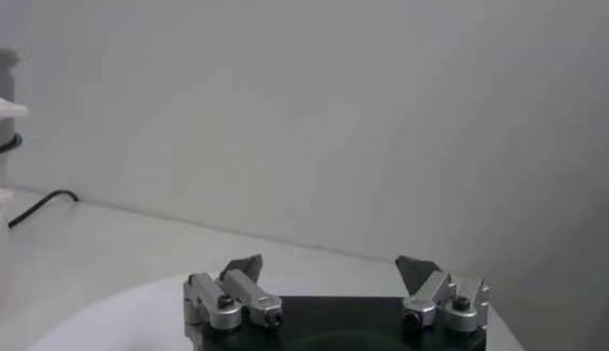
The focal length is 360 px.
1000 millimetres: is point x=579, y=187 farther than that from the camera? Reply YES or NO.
NO
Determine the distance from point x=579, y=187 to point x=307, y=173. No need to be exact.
approx 409 millimetres
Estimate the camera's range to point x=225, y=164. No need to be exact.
Somewhere near 567 millimetres.
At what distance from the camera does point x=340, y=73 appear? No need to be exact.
I'd estimate 520 millimetres.
